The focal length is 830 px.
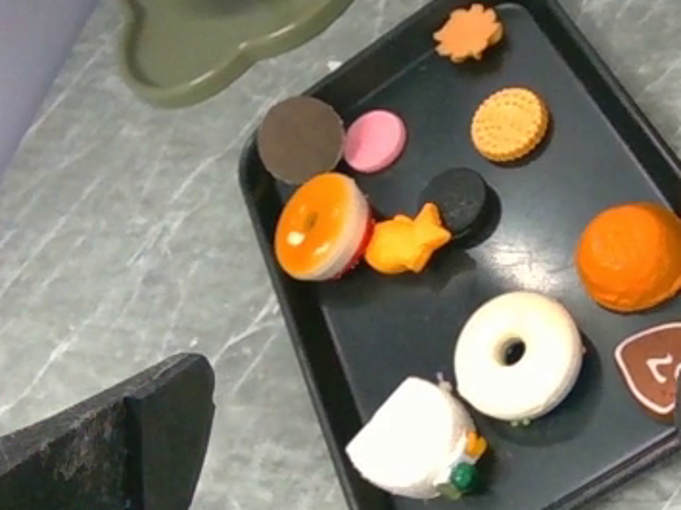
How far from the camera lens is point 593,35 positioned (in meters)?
0.505

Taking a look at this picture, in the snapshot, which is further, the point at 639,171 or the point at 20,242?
the point at 20,242

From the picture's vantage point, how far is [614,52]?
491 millimetres

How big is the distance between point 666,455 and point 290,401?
237mm

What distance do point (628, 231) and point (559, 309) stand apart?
54 mm

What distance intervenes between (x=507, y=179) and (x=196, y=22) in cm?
34.6

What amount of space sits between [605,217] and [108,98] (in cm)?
49.0

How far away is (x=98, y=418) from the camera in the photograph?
114mm

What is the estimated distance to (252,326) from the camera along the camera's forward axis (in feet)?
1.839

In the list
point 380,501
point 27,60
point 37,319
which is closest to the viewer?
point 380,501

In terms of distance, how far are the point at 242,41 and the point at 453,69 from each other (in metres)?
0.194

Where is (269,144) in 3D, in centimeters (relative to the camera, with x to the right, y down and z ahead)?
(-4.4, -7.2, 56.2)

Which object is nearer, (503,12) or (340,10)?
(503,12)

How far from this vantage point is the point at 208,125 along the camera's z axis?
2.205 ft

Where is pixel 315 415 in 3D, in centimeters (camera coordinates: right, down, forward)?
(-1.3, 9.5, 50.2)

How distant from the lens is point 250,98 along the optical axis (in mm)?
657

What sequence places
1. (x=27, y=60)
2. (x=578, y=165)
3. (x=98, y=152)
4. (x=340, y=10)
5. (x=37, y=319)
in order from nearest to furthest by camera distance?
(x=578, y=165) < (x=340, y=10) < (x=37, y=319) < (x=98, y=152) < (x=27, y=60)

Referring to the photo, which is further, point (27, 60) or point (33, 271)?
point (27, 60)

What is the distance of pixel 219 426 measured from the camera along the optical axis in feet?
1.772

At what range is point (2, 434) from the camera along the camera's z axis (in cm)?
65.1

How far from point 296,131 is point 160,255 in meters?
0.154

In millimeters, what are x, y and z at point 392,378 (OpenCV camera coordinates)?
(31, 72, 484)

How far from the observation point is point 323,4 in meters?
0.637
